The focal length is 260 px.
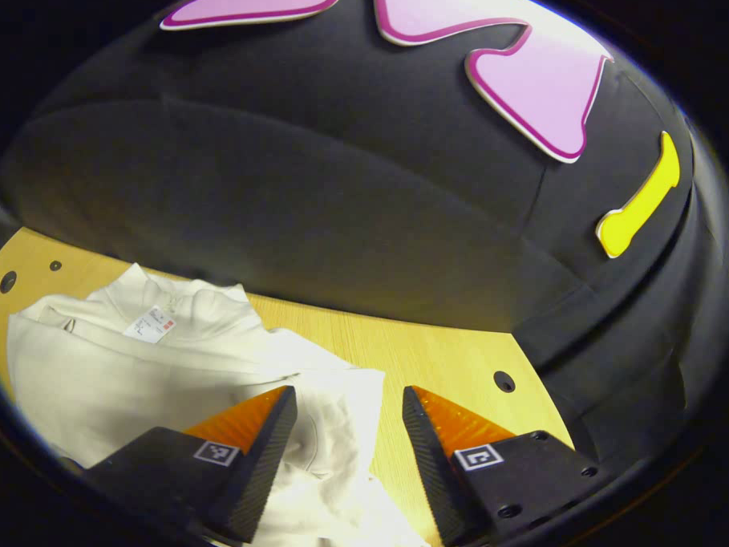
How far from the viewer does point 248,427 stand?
0.245ft

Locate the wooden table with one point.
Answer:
[405,352]

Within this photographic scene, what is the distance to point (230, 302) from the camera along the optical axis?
0.903 ft

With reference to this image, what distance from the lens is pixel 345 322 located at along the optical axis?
355 millimetres

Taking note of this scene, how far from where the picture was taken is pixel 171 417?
142mm

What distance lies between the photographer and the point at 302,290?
29.2 cm

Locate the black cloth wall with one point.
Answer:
(324,184)

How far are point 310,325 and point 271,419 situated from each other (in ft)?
0.78

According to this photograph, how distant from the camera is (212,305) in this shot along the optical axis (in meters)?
0.26

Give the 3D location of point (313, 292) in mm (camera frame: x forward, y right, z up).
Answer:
(296, -59, -25)

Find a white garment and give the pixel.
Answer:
[164, 368]

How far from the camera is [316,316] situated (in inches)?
13.42

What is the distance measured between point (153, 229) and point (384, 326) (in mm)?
338

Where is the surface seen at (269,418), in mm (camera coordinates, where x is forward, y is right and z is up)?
(88, -40, -71)

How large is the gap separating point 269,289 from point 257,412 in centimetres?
21.1

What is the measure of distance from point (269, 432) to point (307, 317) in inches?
10.30

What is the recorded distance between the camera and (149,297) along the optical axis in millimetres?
225
